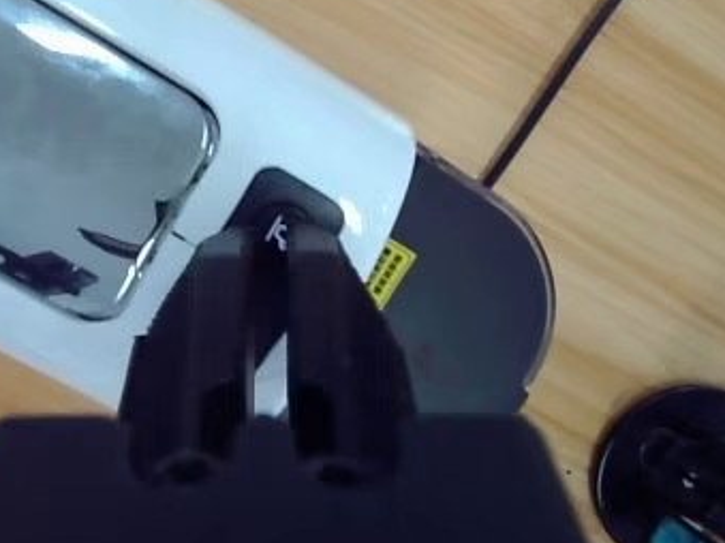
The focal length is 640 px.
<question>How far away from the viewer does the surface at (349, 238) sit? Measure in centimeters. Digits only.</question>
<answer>12.7</answer>
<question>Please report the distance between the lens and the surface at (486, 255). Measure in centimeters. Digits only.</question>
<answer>18.8</answer>
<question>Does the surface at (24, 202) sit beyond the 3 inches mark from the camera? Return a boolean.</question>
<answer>True</answer>
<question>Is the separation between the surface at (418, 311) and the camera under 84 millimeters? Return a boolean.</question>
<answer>False</answer>
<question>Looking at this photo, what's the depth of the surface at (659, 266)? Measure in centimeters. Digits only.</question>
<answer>38.9</answer>
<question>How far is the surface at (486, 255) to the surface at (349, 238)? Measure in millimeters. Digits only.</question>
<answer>71</answer>
